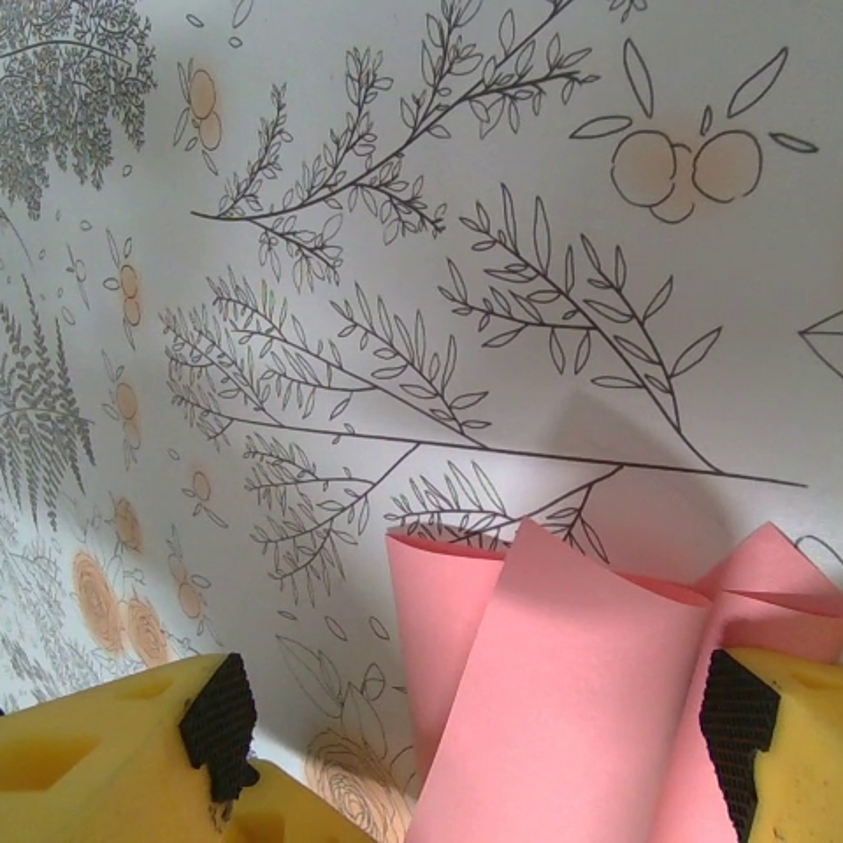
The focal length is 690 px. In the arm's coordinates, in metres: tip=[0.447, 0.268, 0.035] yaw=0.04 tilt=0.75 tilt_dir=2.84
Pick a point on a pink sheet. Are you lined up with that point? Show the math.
Pink sheet: pixel (557, 671)
Spot straight below the gripper: (550, 635)
Gap right in the image: about 0.002 m
Gap up in the image: about -0.005 m
Image right, in the arm's axes = (cos(yaw), sin(yaw)) = (cos(0.04), sin(0.04)) = (0.999, 0.040)
Image up, in the arm's axes = (-sin(yaw), cos(yaw)) = (-0.040, 0.999)
Move = gap right * image right + gap up * image up = 0.002 * (0.999, 0.040) + (-0.005) * (-0.040, 0.999) = (0.002, -0.005) m
Goal = tip + move = (0.447, 0.268) + (0.002, -0.005) = (0.449, 0.263) m
Distance to move = sqrt(0.002^2 + (-0.005)^2) = 0.005 m
Lined up (within 0.02 m)? 0.005 < 0.02, so yes
